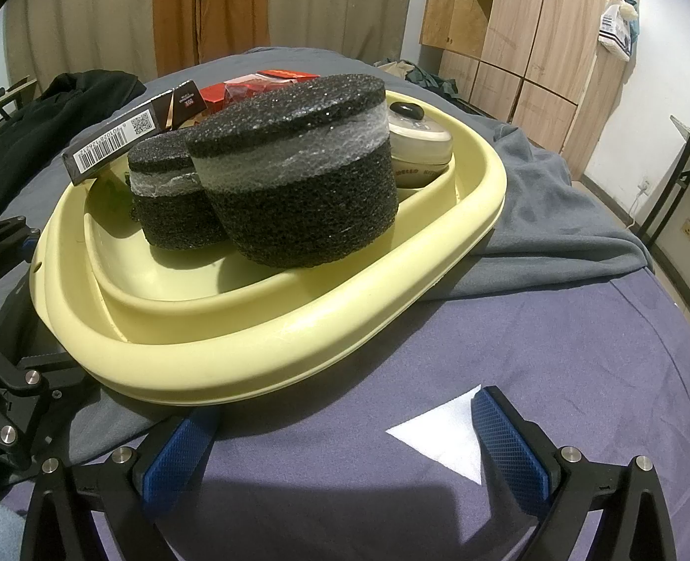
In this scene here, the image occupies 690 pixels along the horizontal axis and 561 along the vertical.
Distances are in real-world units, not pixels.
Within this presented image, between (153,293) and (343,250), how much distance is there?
0.323 feet

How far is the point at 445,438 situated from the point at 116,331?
146mm

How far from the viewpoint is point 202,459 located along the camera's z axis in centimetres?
9.2

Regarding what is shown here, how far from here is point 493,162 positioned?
0.14m

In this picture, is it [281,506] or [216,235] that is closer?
[281,506]

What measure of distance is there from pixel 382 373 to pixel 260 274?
70 mm

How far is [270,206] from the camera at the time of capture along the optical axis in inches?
3.41

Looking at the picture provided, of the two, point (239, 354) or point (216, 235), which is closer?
point (239, 354)

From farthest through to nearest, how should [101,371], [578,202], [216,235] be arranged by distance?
[578,202] → [216,235] → [101,371]

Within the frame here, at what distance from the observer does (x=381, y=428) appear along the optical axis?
107mm

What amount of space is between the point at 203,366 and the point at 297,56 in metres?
0.59

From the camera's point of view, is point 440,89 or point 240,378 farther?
point 440,89

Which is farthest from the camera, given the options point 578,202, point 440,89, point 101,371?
point 440,89

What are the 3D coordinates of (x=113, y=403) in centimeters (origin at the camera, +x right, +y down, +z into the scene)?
(-10.2, 5.1, 9.4)

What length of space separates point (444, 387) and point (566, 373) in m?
0.08

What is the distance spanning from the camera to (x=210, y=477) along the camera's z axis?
8.7 centimetres

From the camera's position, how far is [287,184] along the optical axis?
0.08 meters

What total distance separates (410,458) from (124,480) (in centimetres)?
10.1

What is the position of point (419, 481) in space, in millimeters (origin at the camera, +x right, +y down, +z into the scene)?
(29, 76, 94)

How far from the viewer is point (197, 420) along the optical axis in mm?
89

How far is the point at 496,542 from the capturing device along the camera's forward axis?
2.93 inches

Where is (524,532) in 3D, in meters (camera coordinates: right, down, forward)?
(0.077, 0.102, 0.075)

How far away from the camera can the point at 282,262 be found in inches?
3.98
